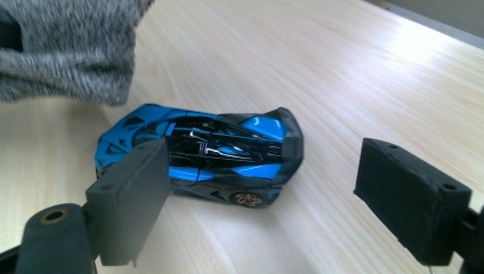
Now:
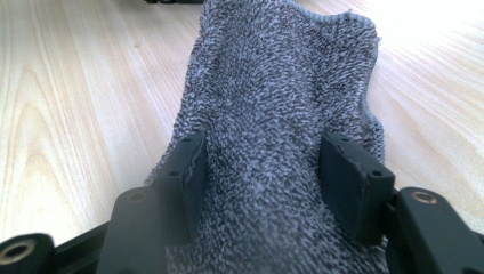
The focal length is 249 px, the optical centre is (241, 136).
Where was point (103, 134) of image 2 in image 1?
out of view
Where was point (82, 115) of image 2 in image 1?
out of view
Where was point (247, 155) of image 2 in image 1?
out of view
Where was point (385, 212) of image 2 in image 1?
on the gripper
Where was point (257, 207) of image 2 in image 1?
out of view
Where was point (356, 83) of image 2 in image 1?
out of view
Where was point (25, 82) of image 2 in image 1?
out of view
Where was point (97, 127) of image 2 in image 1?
out of view
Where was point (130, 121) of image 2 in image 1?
out of view
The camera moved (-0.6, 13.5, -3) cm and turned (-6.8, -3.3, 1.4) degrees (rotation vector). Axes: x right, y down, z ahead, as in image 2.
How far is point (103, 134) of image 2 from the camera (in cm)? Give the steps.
Match in image 1: out of view, so can't triangulate
Depth by eye ~ 14.3 cm
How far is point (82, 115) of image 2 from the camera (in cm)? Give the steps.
Match in image 1: out of view, so can't triangulate
Depth by eye ~ 15.3 cm
